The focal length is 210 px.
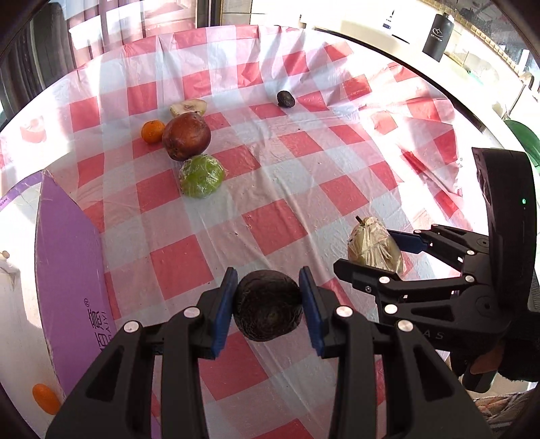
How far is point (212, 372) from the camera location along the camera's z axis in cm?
15.1

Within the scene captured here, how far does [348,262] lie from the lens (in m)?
0.145

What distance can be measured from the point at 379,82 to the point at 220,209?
1.286ft

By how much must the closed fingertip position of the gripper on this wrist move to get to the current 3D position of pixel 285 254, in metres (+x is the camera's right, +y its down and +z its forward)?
(0.017, -0.001, 0.089)

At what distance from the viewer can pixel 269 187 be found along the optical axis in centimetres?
26.2

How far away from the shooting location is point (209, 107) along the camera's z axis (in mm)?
346

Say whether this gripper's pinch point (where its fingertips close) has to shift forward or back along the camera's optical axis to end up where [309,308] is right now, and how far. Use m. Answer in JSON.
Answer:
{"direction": "back", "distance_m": 0.042}

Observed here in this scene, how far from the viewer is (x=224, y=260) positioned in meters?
0.208

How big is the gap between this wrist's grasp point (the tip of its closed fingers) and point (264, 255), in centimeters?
8.6

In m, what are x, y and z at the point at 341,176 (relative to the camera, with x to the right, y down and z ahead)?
(0.106, -0.068, 0.290)

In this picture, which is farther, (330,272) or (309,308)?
(330,272)

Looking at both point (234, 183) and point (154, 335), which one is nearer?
point (154, 335)

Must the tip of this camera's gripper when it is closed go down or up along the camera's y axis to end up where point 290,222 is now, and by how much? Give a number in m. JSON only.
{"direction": "up", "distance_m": 0.035}

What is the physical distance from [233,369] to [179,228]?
160 mm

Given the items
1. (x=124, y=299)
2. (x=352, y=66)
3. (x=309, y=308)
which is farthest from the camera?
(x=352, y=66)

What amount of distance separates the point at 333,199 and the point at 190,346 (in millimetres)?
246

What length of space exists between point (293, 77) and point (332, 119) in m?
0.131

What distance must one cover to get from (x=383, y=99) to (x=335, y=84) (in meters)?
0.113

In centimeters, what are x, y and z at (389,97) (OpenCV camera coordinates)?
(23.8, -24.8, 30.6)

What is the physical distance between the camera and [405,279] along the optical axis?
219 mm

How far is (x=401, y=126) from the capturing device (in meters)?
0.327

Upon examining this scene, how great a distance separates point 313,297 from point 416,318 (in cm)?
5.8

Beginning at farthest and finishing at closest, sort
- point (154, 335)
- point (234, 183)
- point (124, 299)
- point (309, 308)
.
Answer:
1. point (234, 183)
2. point (124, 299)
3. point (309, 308)
4. point (154, 335)

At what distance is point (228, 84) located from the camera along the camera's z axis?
34.9 centimetres

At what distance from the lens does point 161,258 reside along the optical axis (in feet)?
0.655

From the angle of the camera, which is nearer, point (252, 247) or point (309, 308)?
point (309, 308)

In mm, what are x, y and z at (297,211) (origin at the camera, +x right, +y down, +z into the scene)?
(34, -13, 249)
